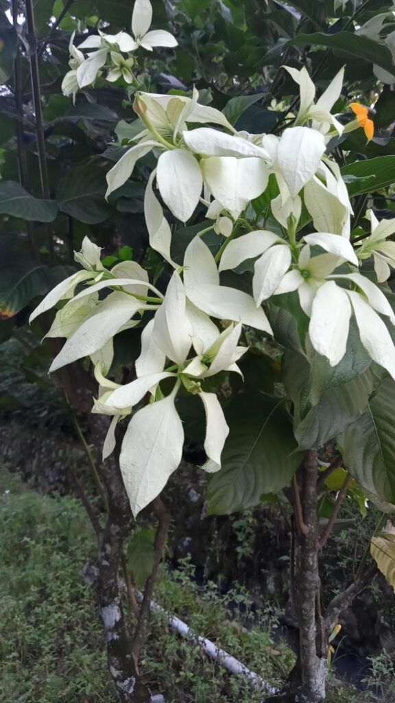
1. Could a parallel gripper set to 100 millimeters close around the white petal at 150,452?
Yes
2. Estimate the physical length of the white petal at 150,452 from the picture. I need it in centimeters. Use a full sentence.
A ruler laid along the white petal at 150,452 would read about 10.1 centimeters.
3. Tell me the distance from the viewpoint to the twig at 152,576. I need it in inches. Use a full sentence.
The twig at 152,576 has a depth from the camera of 54.1 inches.
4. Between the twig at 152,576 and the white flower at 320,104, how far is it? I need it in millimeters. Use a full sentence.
Between the white flower at 320,104 and the twig at 152,576, the distance is 992 millimeters.
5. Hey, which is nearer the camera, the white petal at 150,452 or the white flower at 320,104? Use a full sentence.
The nearer to the camera, of the white petal at 150,452 and the white flower at 320,104, is the white petal.
